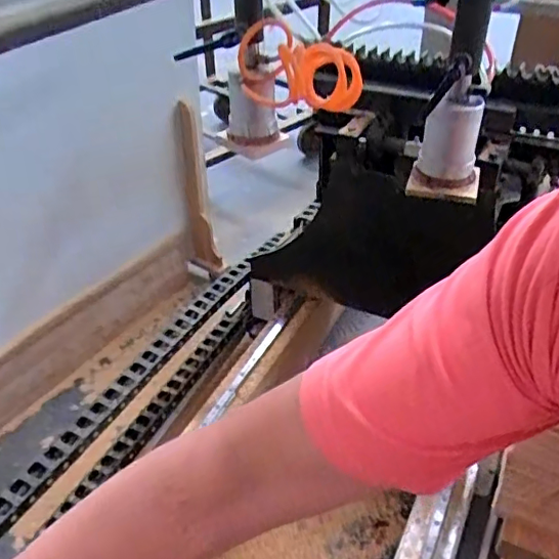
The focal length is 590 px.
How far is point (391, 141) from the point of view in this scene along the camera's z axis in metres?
1.506

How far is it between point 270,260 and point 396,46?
663 mm

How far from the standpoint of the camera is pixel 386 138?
1.490 metres

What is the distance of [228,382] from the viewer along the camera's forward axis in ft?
4.669

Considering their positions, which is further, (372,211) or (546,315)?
(372,211)

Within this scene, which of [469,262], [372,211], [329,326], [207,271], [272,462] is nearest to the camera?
[469,262]

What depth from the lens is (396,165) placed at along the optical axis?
1532 millimetres

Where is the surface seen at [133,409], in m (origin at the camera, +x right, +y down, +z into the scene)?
(-0.377, 0.334, 1.519)

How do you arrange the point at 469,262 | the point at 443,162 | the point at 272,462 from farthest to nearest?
the point at 443,162, the point at 272,462, the point at 469,262

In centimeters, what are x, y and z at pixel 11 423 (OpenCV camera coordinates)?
(-73.9, 39.7, 162.4)

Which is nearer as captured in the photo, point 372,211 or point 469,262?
point 469,262

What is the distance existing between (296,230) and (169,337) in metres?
0.654

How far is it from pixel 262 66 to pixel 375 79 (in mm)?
597

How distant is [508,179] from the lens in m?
1.352

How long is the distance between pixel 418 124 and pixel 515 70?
278mm

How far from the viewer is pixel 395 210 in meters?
1.613

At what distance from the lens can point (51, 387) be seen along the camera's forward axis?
169.6 cm

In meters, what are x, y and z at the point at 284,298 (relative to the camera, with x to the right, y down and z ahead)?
(0.013, 0.055, 1.712)

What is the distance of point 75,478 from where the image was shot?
58.26 inches

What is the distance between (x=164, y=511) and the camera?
0.341 metres

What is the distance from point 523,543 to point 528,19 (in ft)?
3.468

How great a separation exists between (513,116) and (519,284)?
121.0 cm

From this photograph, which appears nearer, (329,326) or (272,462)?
(272,462)
